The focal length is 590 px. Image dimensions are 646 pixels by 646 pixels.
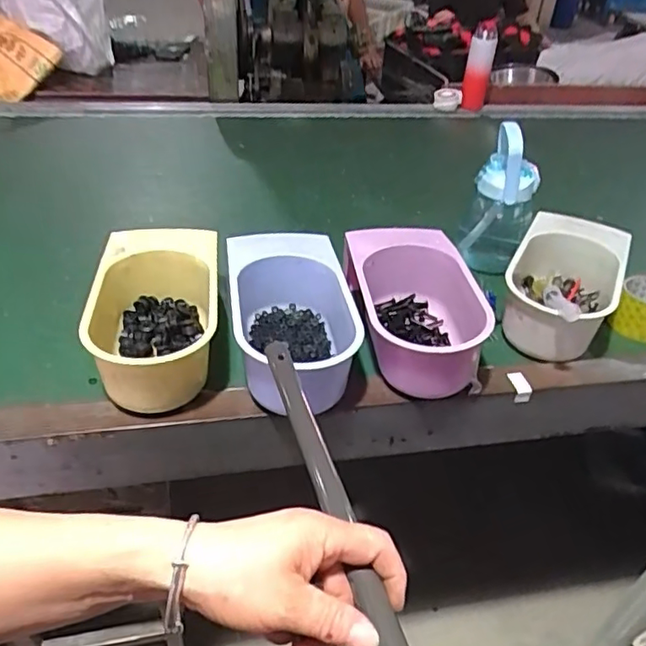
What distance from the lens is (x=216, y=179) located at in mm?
985

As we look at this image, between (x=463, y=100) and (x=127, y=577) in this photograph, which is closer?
(x=127, y=577)

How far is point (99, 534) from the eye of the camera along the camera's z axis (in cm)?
32.9

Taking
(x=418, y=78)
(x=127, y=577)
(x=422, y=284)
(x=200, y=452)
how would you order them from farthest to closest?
(x=418, y=78), (x=422, y=284), (x=200, y=452), (x=127, y=577)

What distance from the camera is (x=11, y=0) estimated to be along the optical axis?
112.6 cm

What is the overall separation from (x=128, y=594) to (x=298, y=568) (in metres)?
0.094

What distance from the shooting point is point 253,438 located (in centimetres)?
65.7

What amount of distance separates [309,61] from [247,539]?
3.834ft

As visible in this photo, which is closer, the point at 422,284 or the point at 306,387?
the point at 306,387

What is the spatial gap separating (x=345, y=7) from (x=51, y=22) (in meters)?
0.653

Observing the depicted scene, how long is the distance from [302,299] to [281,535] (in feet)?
1.457

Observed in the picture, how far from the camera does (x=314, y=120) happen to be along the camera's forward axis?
116.4 centimetres

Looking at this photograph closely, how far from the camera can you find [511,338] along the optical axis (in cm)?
78.0

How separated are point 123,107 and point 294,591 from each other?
3.214 feet

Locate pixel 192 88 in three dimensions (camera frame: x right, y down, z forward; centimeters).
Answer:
(-24.4, -43.9, 110.1)

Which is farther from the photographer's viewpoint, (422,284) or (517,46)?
(517,46)

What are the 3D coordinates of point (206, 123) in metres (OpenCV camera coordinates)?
(-0.212, -0.362, 1.069)

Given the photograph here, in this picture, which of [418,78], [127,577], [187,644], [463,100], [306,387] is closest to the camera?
[127,577]

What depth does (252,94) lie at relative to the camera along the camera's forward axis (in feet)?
3.790

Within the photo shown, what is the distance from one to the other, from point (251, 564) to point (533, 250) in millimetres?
662

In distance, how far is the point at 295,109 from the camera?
3.835ft

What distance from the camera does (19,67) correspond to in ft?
3.683

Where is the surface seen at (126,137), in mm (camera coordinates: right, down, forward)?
(-337, -317, 1009)
